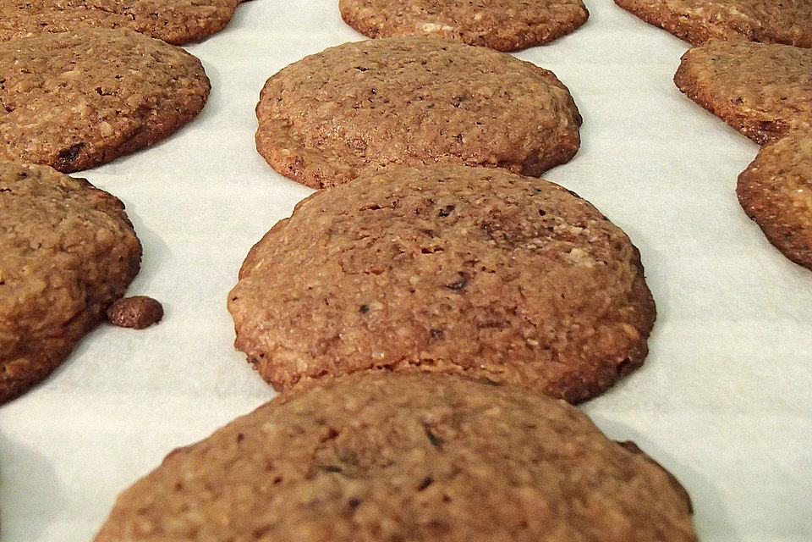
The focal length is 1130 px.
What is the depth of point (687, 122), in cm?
26.8
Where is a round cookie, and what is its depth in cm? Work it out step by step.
Location: (445, 284)
Edge pixels: (242, 281), (648, 291)
Span in pixels = √((648 − 242)² + (291 − 281)²) = 406 px
Physical span ≈ 7.3 cm
Depth = focal length × physical span / span in pixels = 1130 × 7.3 / 406 = 20.3 cm
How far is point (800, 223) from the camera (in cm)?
22.7
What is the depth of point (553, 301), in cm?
20.0
